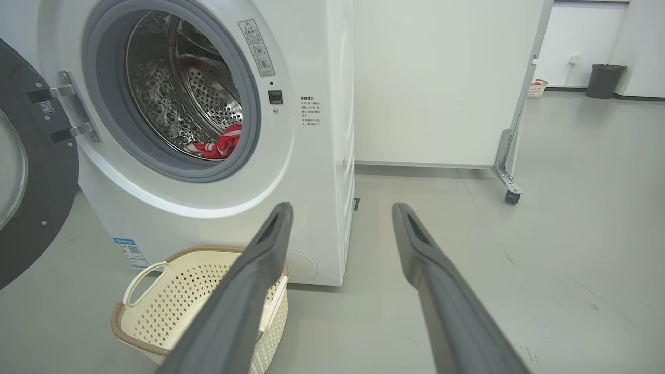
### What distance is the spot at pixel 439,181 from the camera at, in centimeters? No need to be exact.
115 cm

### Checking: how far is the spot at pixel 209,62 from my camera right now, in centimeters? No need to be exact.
77 cm

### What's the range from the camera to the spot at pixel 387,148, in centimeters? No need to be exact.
109 cm

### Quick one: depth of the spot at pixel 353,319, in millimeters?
591 mm

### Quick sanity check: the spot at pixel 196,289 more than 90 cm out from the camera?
no

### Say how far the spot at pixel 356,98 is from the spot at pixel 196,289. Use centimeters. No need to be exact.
86 cm

